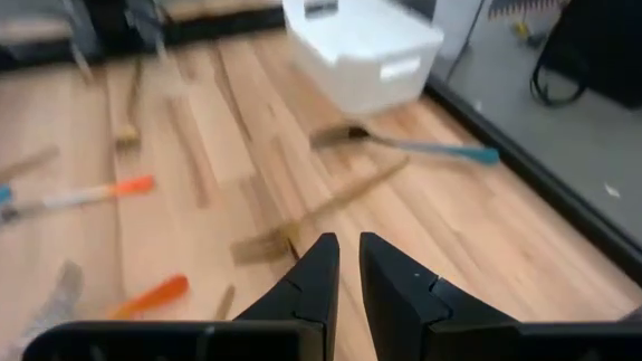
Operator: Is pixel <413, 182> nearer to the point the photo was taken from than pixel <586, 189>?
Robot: Yes
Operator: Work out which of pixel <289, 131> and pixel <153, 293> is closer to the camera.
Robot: When pixel <289, 131> and pixel <153, 293> are compared by distance to the camera, the closer is pixel <153, 293>.
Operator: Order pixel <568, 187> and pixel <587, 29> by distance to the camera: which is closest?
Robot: Weighing pixel <568, 187> against pixel <587, 29> for camera distance, the nearer is pixel <568, 187>.
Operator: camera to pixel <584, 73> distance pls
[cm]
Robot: Pixel <584, 73> is at a depth of 192 cm.
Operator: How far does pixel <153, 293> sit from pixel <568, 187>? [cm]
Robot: A string stretched from pixel <568, 187> to pixel <153, 293> would measure 38 cm.
